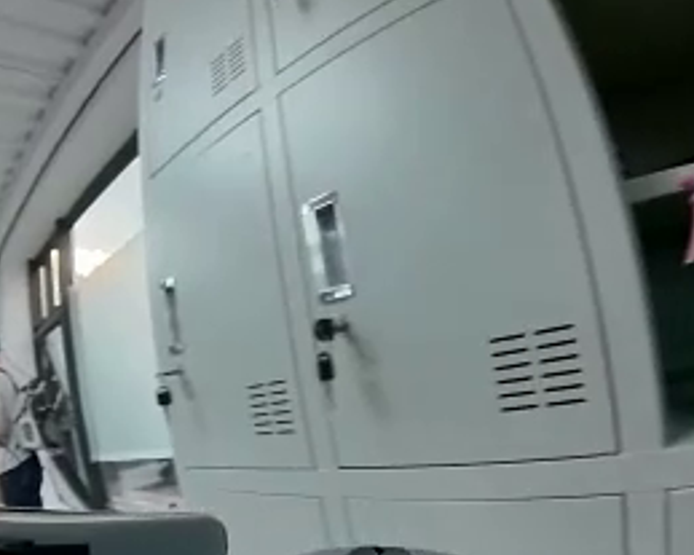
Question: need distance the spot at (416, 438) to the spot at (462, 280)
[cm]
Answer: 14.1

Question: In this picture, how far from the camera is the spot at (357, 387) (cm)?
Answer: 36.3

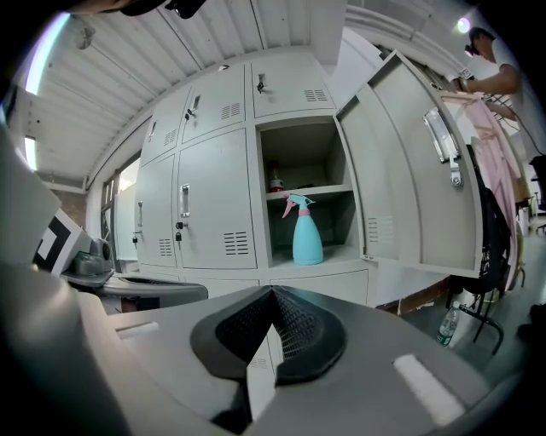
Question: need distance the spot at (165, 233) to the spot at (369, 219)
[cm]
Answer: 61.7

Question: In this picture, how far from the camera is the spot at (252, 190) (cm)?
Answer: 33.0

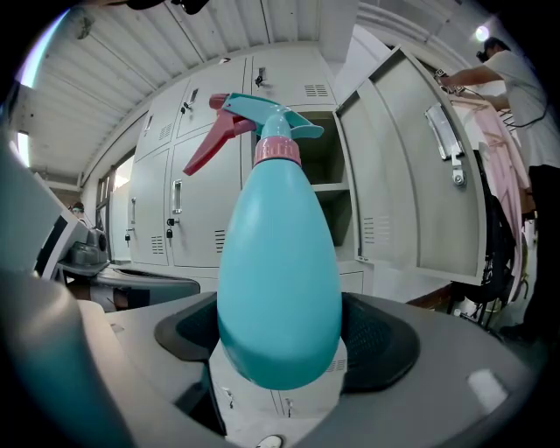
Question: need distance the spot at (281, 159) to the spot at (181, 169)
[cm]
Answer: 42.3

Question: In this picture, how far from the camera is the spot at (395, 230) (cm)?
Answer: 19.5

